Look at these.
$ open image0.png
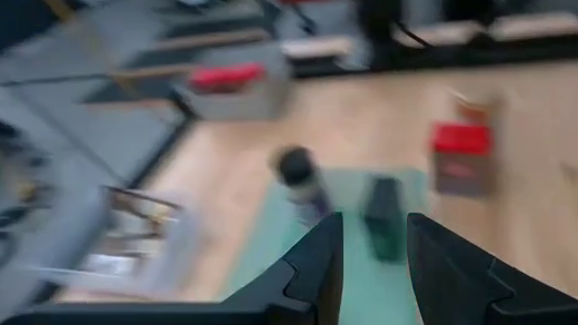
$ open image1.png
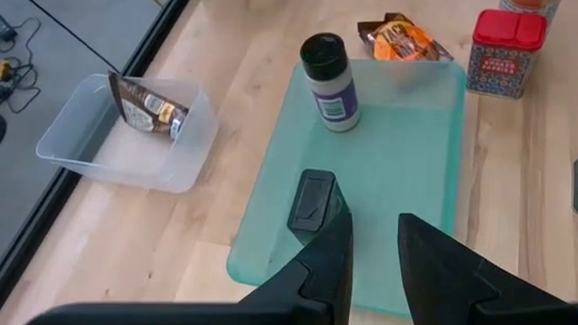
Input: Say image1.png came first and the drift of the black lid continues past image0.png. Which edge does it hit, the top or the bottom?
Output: The bottom.
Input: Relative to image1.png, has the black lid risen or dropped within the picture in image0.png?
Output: Dropped.
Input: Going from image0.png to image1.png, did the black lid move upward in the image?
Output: Yes.
